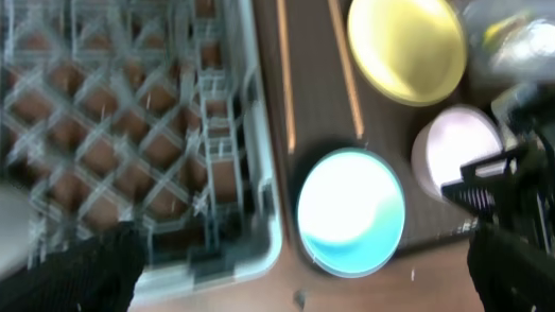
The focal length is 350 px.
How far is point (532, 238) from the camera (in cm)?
26.5
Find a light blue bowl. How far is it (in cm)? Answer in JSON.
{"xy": [352, 204], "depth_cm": 39.4}
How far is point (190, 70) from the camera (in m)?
0.363
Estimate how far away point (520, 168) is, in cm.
28.8
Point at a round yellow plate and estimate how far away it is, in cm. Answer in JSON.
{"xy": [406, 35], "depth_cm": 48.2}
